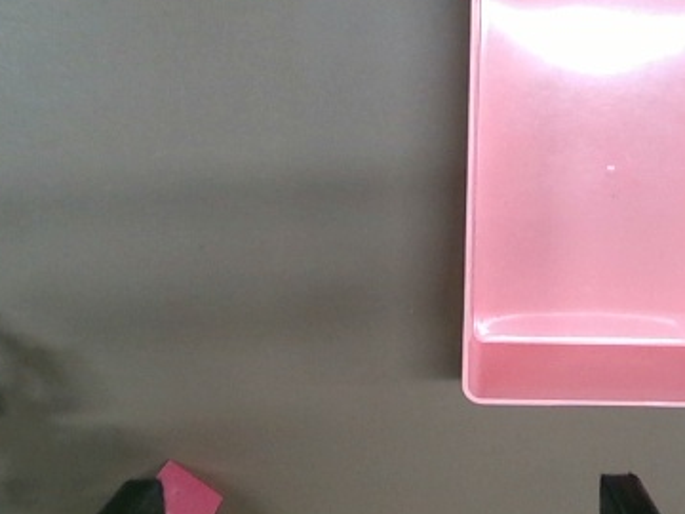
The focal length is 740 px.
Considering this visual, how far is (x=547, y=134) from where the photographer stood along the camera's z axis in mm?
576

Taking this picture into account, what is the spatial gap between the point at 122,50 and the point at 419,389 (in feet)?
1.23

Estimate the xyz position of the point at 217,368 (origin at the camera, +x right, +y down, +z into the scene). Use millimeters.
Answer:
(-107, 97, 670)

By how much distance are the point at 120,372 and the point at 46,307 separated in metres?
0.09

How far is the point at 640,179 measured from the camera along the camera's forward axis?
1.882 feet

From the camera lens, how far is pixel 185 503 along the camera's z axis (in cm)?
66.8

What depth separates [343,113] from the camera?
59.7cm

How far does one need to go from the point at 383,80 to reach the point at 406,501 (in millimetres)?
375

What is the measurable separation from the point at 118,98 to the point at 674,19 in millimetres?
450

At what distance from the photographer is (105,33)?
609 mm

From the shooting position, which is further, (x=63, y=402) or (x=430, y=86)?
(x=63, y=402)

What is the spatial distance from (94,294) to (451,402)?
1.064ft

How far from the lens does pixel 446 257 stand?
0.61 m

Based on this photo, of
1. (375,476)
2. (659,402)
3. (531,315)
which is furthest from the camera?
(375,476)

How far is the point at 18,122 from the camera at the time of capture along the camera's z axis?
63.9 centimetres

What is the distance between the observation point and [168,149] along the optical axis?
0.63 meters

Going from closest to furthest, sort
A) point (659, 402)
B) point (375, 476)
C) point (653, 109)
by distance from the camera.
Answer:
point (659, 402) < point (653, 109) < point (375, 476)

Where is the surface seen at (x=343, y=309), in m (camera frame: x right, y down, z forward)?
(0.002, 0.044, 0.640)

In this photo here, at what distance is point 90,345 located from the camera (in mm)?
681

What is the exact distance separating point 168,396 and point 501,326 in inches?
11.87

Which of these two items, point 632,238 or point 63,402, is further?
point 63,402

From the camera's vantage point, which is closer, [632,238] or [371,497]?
[632,238]

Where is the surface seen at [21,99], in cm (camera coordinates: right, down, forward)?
(-26.2, -13.0, 63.3)
